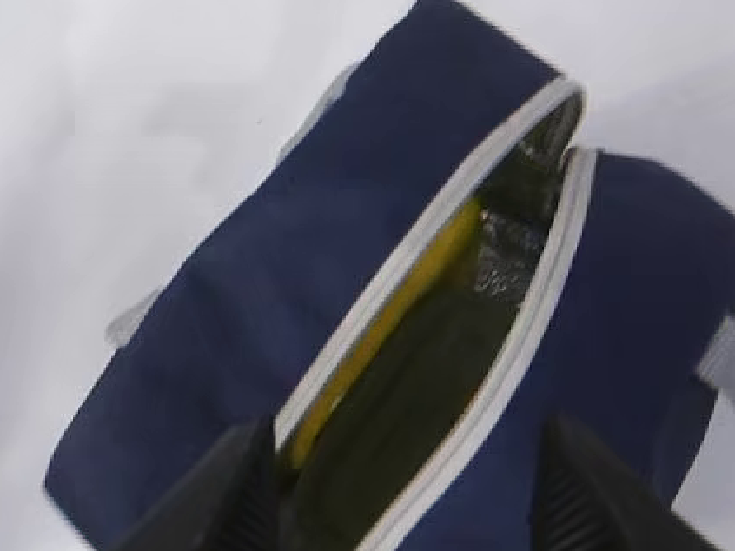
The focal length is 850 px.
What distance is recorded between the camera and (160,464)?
0.245 m

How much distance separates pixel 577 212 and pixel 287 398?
0.098 m

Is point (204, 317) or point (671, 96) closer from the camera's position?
point (204, 317)

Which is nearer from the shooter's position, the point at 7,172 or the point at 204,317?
the point at 204,317

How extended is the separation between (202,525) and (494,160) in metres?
0.169

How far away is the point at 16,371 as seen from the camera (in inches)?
18.65

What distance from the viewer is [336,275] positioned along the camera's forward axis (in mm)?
244

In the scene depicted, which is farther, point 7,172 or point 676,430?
point 7,172

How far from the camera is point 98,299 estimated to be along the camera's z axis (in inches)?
18.88

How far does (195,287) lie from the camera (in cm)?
24.9

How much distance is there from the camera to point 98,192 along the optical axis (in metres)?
0.497

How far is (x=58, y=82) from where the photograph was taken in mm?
520

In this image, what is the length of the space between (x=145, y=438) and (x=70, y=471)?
0.024 metres

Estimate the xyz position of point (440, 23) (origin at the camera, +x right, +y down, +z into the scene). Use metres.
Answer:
(0.023, -0.077, 0.264)

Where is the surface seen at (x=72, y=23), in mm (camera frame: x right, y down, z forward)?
(-176, -151, 530)

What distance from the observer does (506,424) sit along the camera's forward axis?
0.222 m

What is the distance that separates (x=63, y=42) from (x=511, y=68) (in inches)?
14.24

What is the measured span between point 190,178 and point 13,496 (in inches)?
7.63

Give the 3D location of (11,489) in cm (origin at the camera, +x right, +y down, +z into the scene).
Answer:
(-18.6, 11.2, 45.6)

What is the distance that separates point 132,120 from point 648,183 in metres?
0.341

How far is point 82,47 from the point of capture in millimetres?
524
